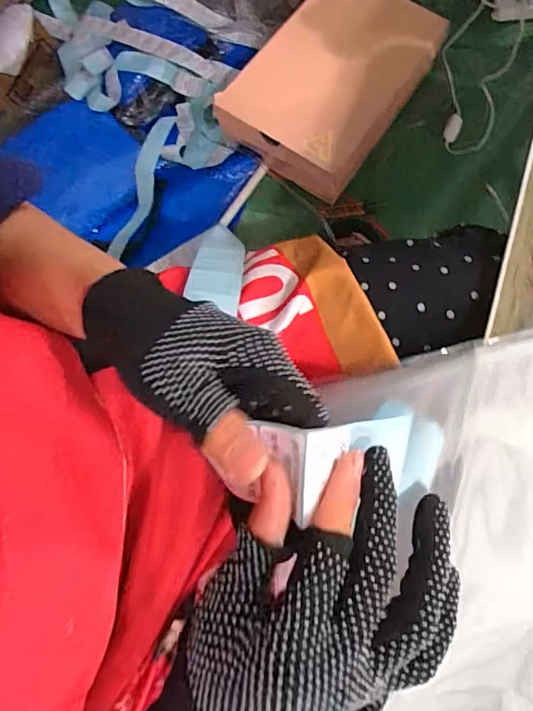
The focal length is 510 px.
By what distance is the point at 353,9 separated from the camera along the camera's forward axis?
2.636ft

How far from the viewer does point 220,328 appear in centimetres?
26.2

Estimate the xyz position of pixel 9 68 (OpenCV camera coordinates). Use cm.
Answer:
(-48.9, -57.5, 99.6)

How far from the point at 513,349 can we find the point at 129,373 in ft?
0.807

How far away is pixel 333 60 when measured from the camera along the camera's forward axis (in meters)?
0.802

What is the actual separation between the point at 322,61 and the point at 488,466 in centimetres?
76.0

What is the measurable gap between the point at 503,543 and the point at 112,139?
36.49 inches

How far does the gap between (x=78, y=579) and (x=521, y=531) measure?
0.844 feet

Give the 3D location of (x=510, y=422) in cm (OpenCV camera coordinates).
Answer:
(17.2, 4.3, 34.4)

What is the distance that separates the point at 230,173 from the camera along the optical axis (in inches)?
36.51

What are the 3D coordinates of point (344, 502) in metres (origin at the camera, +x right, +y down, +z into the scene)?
(0.040, 0.061, 0.248)

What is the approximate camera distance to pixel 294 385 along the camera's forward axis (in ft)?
0.838

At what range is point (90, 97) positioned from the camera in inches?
36.78

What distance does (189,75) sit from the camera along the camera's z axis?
890 millimetres

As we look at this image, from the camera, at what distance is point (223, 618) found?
0.253m

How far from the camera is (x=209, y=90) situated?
982mm
